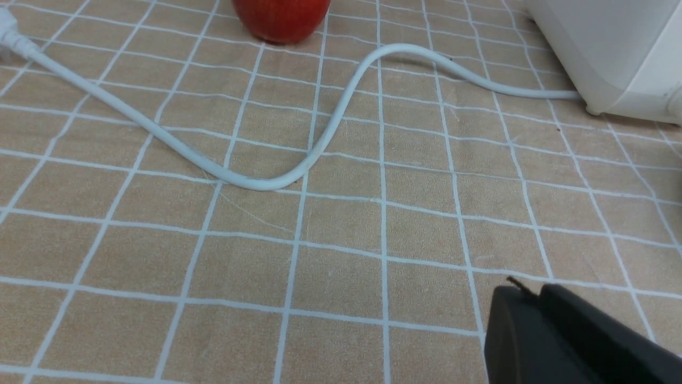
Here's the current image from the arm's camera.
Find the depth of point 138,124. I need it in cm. About 28.9 cm from the camera.
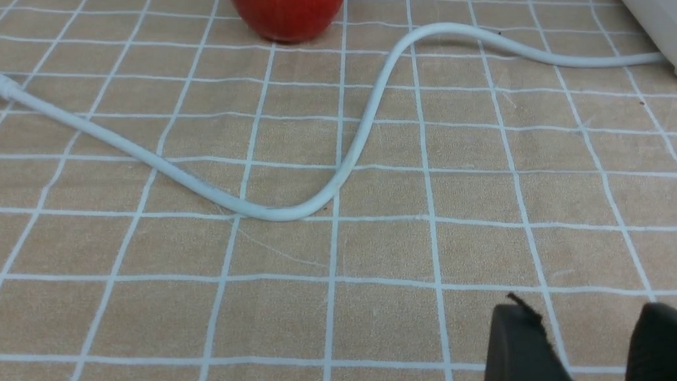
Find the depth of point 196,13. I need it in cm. About 42.8 cm from the camera.
